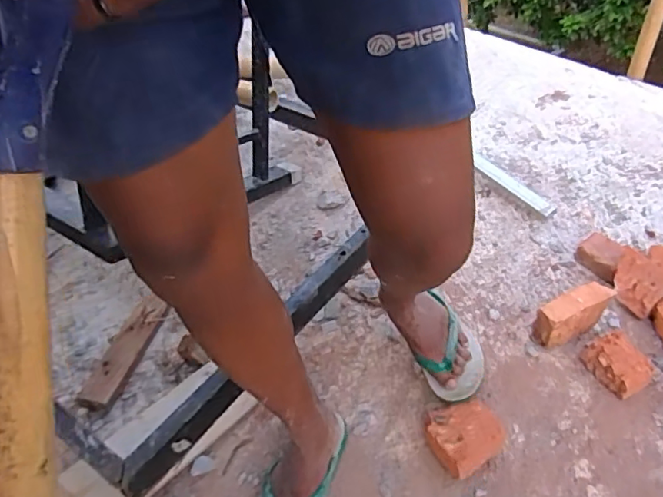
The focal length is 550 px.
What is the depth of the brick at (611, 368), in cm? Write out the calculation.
Edge pixels: (593, 338), (643, 390)
Actual size ≈ 13.1 cm
Apparent size = √((643 - 593)² + (390 - 338)²) = 72 px
Distance = focal length · actual size / apparent size = 550 · 13.1 / 72 = 100.1 cm
